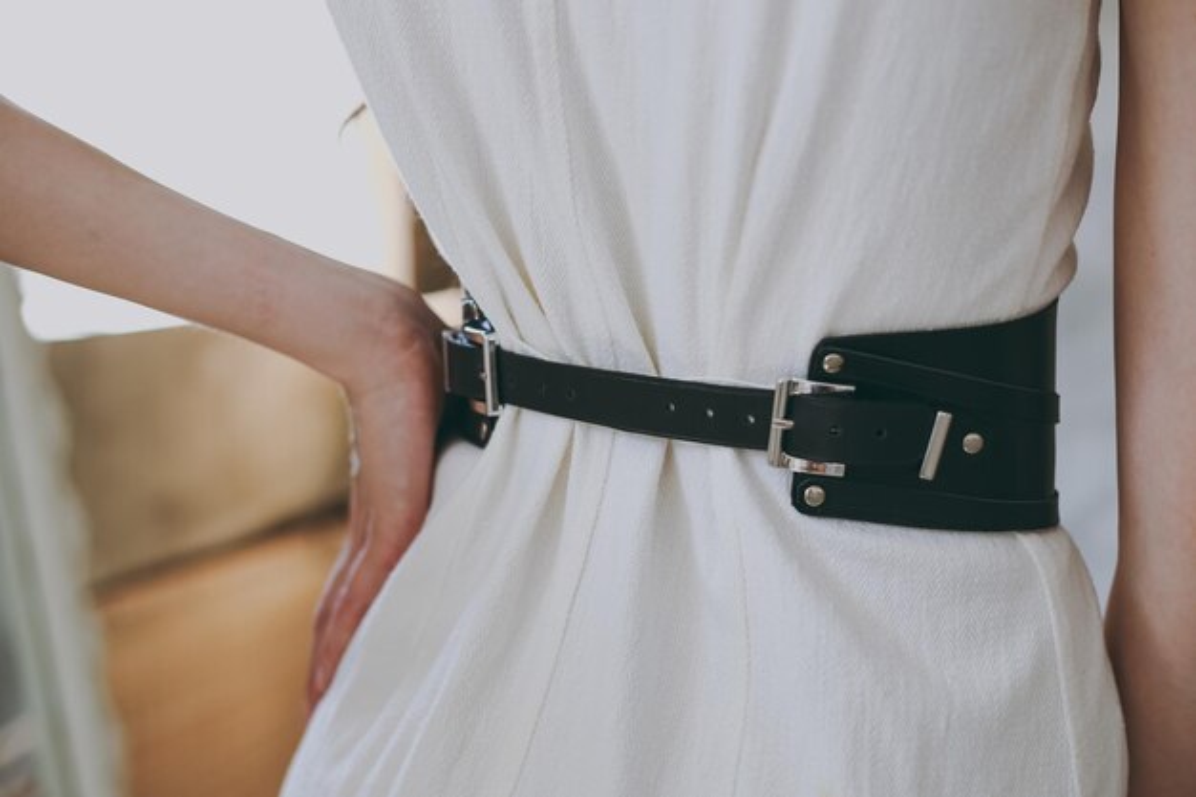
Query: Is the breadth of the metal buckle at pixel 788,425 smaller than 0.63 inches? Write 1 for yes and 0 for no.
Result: 0
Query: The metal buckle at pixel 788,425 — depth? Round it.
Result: 30 inches
